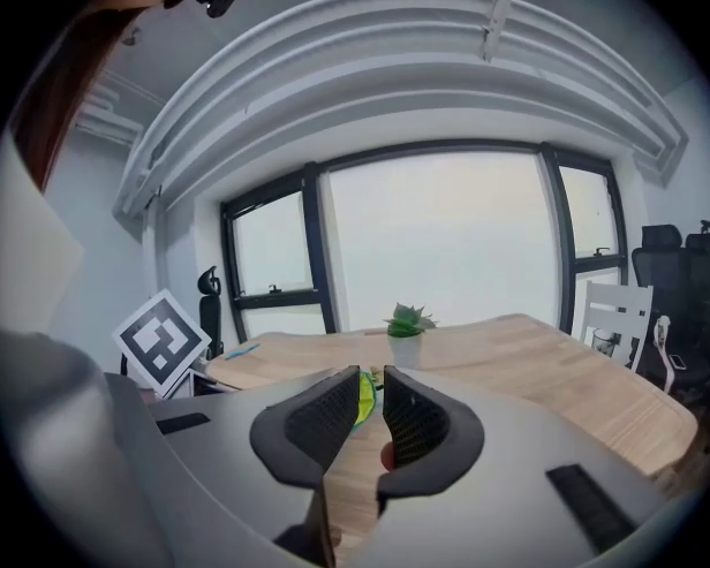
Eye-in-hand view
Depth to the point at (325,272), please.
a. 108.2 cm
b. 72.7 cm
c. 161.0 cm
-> a
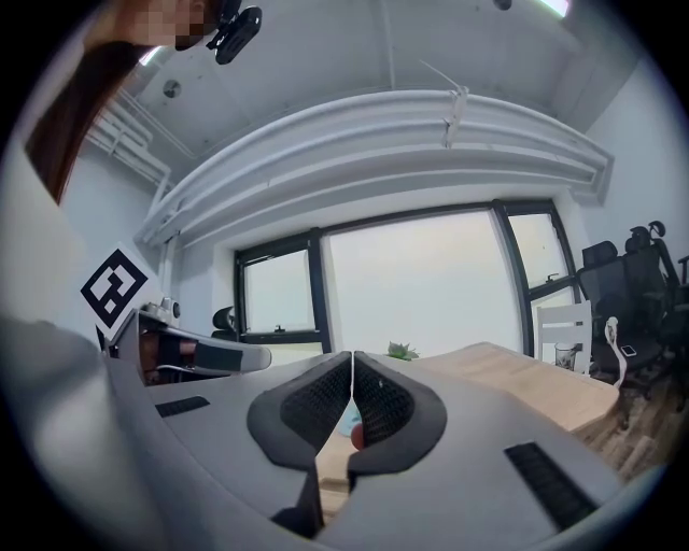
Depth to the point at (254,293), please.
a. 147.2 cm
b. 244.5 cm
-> a
